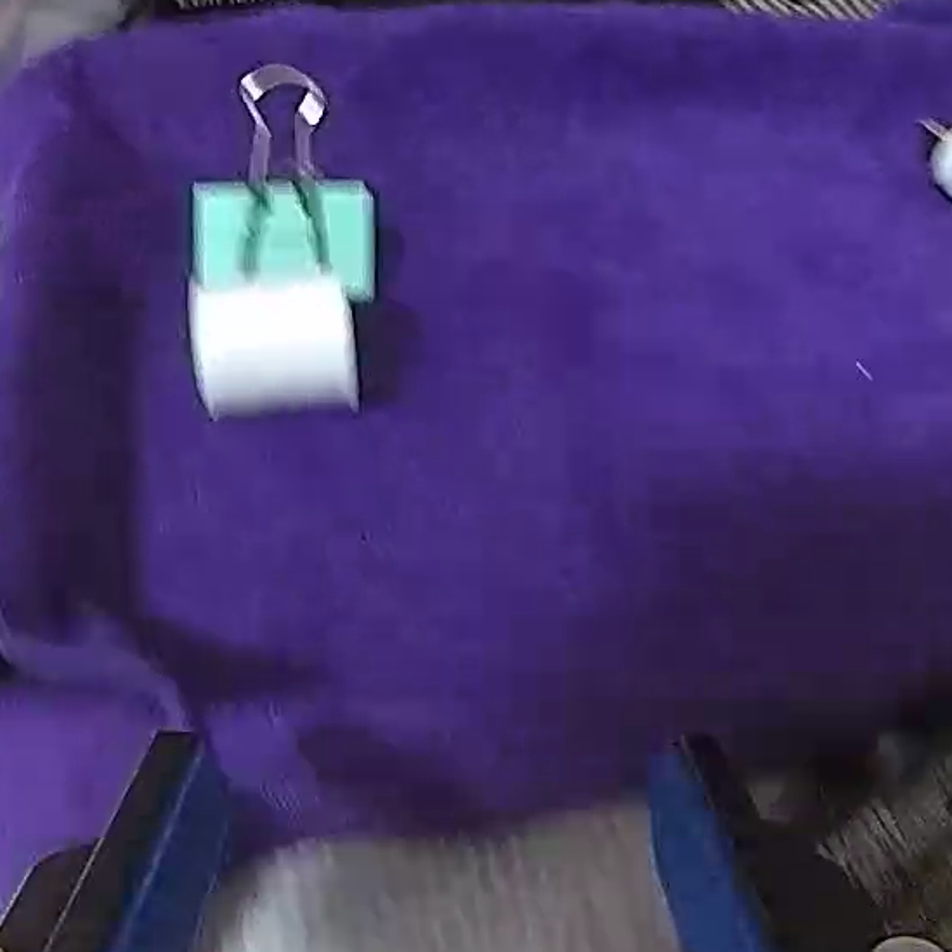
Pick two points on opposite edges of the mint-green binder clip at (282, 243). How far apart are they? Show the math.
Physical size ≈ 4.4 cm
Edges: (191, 243), (377, 243)
Size in pixels = 377 - 191 = 186 px
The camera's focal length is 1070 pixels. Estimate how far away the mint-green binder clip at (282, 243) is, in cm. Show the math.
Distance from the camera = focal length × physical size / size in pixels = 1070 × 4.4 / 186 = 25.3 cm
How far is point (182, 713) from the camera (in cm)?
14.8
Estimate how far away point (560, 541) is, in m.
0.213
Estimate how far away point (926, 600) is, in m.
0.207
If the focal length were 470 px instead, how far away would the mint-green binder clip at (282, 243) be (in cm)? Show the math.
Distance from the camera = focal length × physical size / size in pixels = 470 × 4.4 / 186 = 11.1 cm
